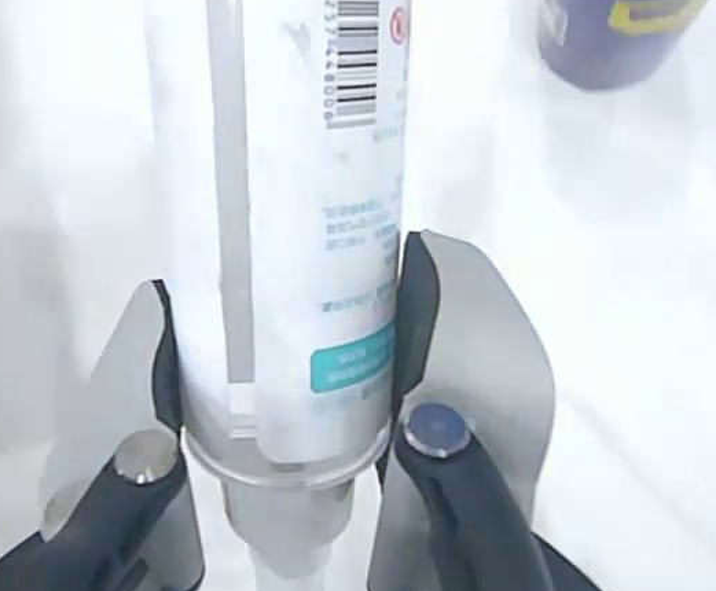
Along the camera's viewing axis, the surface at column 223, row 532 is 28cm out.
Looking at the surface at column 165, row 314 and the surface at column 661, row 102, the one further back is the surface at column 661, row 102.
In this image, the depth of the surface at column 340, row 113 is roughly 8cm.
Weighing the surface at column 683, row 201 against the surface at column 61, row 73 for camera distance, the nearer is the surface at column 683, row 201.
The distance between the lens and the surface at column 326, row 516 is 12cm.
